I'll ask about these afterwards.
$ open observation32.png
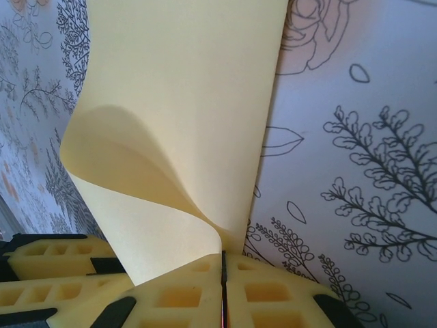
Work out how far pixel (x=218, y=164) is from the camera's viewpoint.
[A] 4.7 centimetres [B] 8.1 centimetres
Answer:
[B]
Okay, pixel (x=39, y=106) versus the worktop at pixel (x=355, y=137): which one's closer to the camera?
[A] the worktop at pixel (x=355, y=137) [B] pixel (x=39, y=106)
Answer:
[A]
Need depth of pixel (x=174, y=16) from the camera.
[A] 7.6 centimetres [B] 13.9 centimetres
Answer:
[A]
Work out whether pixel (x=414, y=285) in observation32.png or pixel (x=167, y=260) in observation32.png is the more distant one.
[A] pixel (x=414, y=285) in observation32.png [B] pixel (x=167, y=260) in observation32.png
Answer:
[B]
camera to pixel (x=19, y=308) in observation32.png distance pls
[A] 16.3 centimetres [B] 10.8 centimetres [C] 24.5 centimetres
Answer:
[B]
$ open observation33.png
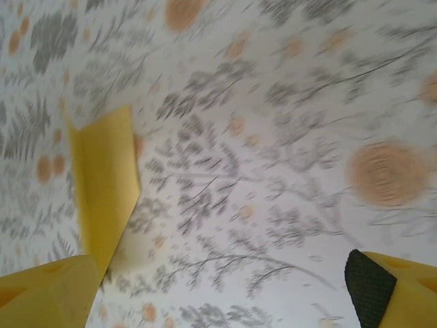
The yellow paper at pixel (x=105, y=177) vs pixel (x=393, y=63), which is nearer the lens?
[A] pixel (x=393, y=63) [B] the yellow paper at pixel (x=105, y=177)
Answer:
[A]
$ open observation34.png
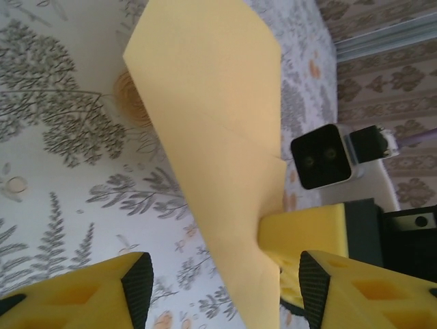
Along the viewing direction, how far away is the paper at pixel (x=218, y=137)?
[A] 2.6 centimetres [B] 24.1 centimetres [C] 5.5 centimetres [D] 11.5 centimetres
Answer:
[D]
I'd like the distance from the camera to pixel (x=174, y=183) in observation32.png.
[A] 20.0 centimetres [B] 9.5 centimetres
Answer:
[B]
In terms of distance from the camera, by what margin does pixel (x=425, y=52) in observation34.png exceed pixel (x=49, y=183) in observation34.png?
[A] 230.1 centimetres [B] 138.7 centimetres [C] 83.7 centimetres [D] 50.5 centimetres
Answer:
[D]
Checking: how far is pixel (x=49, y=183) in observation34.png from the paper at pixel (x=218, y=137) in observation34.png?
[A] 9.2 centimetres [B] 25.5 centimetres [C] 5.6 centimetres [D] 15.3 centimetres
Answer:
[A]
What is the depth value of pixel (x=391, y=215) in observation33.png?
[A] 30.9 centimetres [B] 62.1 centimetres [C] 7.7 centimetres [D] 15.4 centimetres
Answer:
[D]
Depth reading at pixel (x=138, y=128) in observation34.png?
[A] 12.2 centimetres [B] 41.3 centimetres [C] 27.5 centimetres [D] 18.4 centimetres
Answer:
[D]
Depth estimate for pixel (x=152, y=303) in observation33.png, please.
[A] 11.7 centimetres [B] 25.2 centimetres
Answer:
[B]
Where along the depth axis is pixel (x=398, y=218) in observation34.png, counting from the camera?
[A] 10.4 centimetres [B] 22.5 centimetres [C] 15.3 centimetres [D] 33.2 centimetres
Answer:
[C]
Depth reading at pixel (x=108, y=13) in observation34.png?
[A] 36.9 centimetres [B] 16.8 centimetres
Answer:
[B]
